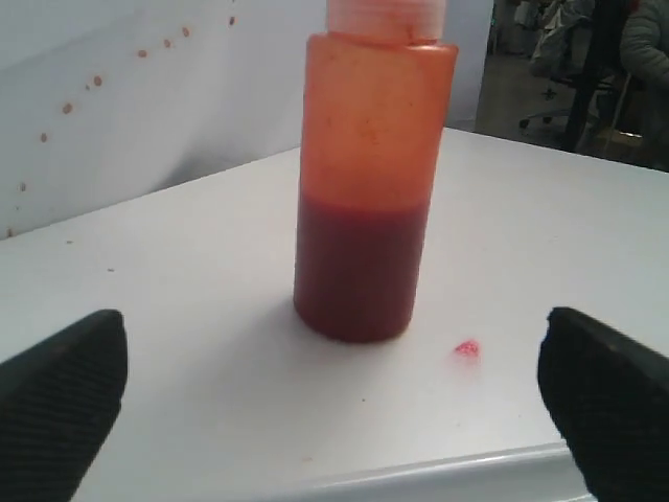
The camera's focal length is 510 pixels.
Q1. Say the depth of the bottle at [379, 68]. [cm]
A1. Looks like 21 centimetres.

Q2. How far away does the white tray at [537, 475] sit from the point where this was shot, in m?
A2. I'd estimate 0.20 metres.

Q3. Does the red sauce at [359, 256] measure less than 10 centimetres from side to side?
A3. yes

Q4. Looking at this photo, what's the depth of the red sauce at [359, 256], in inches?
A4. Estimated at 10 inches.

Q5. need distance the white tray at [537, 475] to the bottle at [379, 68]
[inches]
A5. Around 7 inches, point to point.

